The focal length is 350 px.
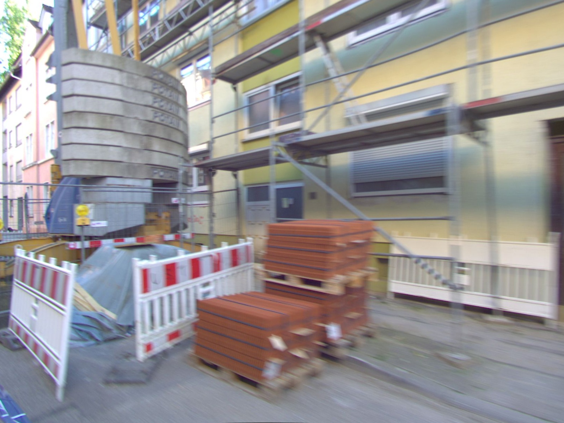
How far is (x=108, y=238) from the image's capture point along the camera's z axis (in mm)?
6379

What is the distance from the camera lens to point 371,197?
6.32 metres

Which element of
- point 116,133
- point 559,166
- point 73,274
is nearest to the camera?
point 559,166

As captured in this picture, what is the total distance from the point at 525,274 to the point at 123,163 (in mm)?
6642

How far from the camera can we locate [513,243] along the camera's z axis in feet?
15.8

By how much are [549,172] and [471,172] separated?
2.96 feet

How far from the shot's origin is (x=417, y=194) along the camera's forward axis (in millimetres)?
5796

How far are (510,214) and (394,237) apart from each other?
2.03m

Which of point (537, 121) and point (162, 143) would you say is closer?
point (537, 121)

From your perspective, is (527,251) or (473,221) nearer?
(527,251)

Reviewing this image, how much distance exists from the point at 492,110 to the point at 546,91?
2.51 ft

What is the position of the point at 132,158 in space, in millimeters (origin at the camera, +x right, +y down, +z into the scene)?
(-2852, -983, 6574)

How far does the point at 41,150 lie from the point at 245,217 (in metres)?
19.5

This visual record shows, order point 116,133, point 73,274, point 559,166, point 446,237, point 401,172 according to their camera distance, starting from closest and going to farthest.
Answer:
point 559,166, point 446,237, point 401,172, point 116,133, point 73,274

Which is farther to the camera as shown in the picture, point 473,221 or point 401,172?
point 401,172

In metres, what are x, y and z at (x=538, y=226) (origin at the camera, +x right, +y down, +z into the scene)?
(3.31, 0.19, 4.69)

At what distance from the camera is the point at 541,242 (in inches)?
183

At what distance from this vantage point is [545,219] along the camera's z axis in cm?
464

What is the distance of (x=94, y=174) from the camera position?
246 inches

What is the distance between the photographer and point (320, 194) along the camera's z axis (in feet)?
23.0

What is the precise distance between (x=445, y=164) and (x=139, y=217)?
5.39 metres

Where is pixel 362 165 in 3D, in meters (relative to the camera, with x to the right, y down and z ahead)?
(1.42, -0.81, 6.34)

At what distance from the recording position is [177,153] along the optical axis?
7.50 meters
